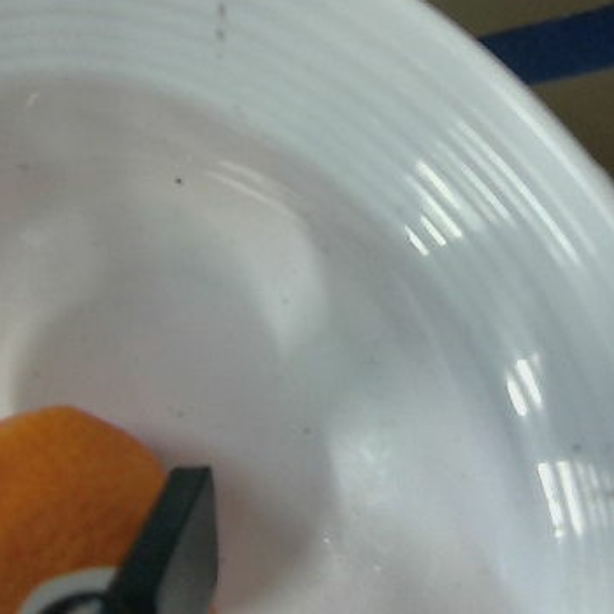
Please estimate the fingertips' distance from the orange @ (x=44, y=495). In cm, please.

About 7 cm straight-line.

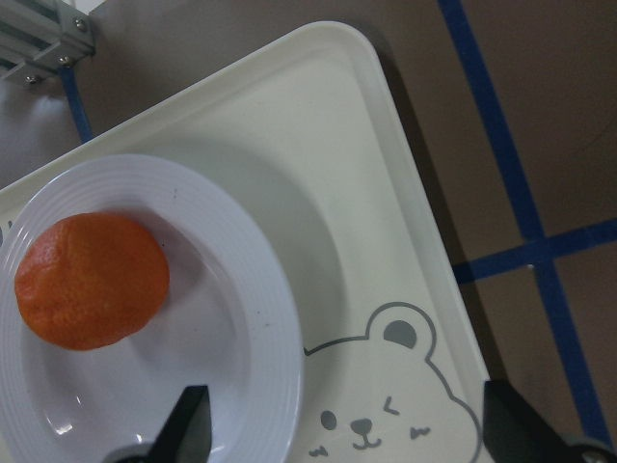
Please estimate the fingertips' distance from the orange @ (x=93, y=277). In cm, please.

About 13 cm straight-line.

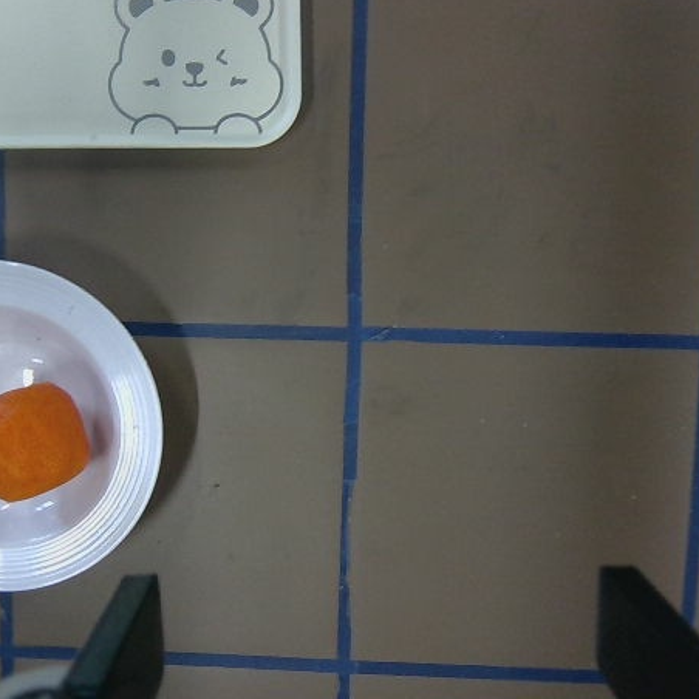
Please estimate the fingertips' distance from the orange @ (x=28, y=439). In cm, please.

About 34 cm straight-line.

